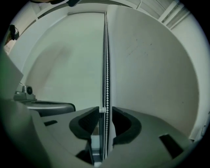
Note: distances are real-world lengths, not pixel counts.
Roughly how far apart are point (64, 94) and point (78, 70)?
111 mm

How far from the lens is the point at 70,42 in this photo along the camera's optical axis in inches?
7.91

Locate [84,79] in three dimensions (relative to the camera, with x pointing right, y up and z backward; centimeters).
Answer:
(-8.0, 1.7, -18.3)

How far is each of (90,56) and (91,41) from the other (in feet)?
0.356

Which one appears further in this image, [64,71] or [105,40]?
[105,40]

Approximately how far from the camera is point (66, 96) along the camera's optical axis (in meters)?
0.158

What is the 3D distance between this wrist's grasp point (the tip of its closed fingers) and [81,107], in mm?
104

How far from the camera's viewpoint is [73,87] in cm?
17.0

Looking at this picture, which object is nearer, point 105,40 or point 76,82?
point 76,82

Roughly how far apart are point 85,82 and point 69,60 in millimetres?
130

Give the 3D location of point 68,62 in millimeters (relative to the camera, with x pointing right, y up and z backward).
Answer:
(-161, 92, -181)

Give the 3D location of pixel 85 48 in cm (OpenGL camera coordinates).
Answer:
(-9.6, 17.5, -20.7)

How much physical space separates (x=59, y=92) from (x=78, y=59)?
0.161 m

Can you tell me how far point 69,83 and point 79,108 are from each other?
10.4 cm

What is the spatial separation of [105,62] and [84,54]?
10.4 centimetres

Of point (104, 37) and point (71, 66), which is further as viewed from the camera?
point (104, 37)

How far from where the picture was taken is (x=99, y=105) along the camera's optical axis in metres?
0.173

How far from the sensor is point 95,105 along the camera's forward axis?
0.563 ft

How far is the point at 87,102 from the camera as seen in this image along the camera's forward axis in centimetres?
17.0

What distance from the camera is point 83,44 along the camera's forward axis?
21.0 cm

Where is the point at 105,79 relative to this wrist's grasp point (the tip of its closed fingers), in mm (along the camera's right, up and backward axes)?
(7, 70, -88)

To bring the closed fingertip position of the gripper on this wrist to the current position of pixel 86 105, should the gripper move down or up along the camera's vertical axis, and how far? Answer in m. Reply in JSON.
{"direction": "down", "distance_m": 0.029}

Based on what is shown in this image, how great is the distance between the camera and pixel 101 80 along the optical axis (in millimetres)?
193

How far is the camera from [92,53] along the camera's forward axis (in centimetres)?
20.8
